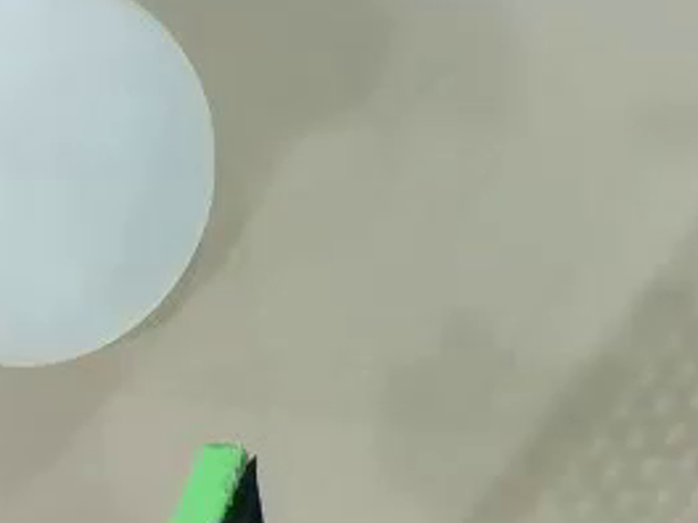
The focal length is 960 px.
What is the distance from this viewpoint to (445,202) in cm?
26.5

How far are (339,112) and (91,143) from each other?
94 mm

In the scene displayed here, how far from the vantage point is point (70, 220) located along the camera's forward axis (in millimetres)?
192

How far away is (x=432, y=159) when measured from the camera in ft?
0.870

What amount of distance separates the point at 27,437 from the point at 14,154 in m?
0.122

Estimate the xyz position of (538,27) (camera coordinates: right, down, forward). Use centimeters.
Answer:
(5.4, -6.8, 26.8)

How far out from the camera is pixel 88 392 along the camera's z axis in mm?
259

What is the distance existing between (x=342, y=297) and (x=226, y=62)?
0.074 meters

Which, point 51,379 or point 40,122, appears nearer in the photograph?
point 40,122

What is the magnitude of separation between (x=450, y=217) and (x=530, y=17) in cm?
6.4

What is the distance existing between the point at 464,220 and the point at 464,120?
1.12 inches

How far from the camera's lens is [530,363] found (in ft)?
0.860

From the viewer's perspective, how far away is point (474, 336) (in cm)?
26.2

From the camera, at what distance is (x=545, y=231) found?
26.4cm

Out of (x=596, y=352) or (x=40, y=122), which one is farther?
(x=596, y=352)

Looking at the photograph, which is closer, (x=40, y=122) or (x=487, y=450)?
(x=40, y=122)

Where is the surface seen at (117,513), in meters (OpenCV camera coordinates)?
(-0.066, 0.070, 0.257)

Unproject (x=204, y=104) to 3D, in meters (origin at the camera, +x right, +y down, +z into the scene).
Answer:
(-0.040, -0.042, 0.258)

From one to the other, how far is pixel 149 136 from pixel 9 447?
10.5cm

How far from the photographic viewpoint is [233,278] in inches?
10.32

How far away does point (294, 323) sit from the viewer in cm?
26.2
